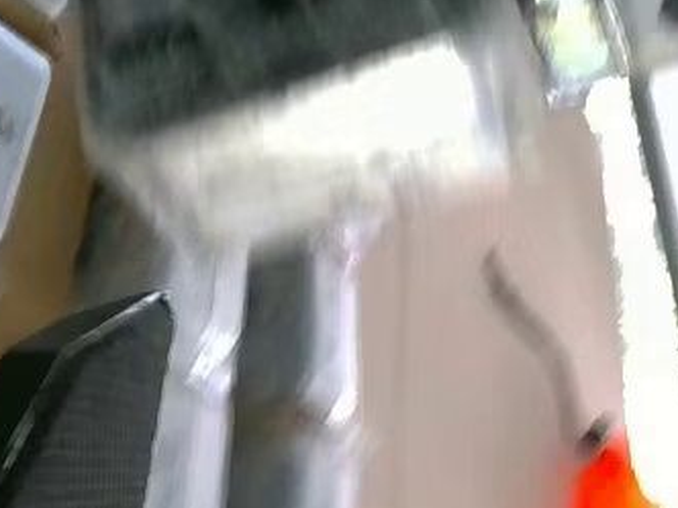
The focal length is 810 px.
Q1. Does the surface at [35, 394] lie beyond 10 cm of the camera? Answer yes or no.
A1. no

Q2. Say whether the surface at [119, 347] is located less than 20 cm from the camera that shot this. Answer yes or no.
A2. yes

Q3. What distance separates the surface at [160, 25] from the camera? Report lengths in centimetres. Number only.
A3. 9.6

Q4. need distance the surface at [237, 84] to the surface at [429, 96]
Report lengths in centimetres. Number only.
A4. 2.3

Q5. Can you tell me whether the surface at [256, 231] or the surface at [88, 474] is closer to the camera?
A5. surface at [88, 474]

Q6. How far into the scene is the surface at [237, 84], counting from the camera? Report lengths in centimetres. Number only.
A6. 9.3

